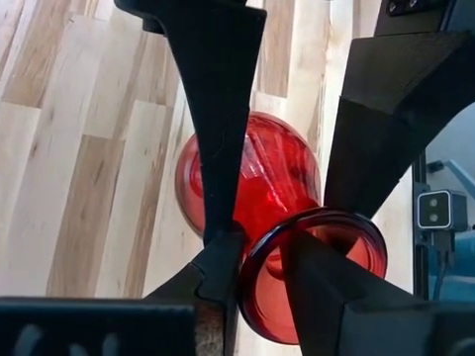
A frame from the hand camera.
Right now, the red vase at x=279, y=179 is 22 millimeters from the gripper tips.
